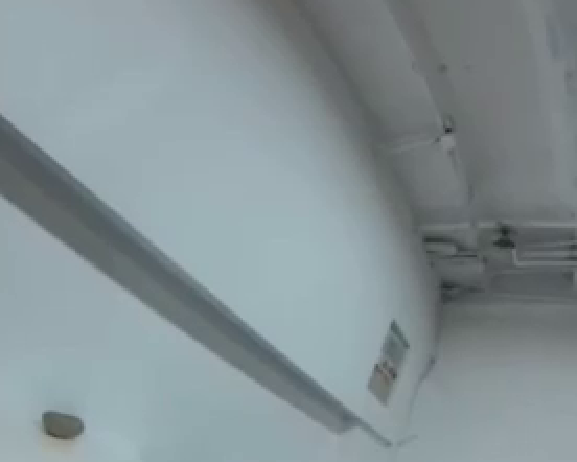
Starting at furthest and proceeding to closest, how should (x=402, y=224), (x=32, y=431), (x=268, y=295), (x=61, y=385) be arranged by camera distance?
(x=402, y=224) > (x=268, y=295) > (x=61, y=385) > (x=32, y=431)

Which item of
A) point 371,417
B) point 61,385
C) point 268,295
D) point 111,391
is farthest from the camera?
point 371,417

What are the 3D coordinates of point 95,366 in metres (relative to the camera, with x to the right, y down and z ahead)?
(-0.761, 0.499, 1.014)

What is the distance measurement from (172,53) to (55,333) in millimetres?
1221

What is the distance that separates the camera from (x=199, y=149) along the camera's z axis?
1.307m

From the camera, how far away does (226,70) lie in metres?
1.466

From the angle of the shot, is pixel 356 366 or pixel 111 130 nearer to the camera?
pixel 111 130

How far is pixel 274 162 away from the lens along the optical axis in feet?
5.296

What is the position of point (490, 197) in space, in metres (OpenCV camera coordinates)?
(1.686, -0.353, 2.555)

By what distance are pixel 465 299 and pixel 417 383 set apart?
42.73 inches

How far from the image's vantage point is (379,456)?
7.380 feet

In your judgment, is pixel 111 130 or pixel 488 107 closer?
pixel 111 130

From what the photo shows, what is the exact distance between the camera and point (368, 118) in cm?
235.9

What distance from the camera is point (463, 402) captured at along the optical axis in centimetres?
240.7

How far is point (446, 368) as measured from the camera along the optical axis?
274.1cm

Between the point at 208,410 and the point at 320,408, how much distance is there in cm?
94.5

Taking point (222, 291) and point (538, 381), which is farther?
point (538, 381)

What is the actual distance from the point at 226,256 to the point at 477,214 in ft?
7.316

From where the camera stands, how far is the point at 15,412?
707mm

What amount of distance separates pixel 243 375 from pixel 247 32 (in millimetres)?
1791

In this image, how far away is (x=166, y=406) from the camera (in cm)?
118.2

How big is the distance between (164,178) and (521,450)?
3080 mm

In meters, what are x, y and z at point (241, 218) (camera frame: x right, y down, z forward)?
(-0.206, -0.059, 1.416)
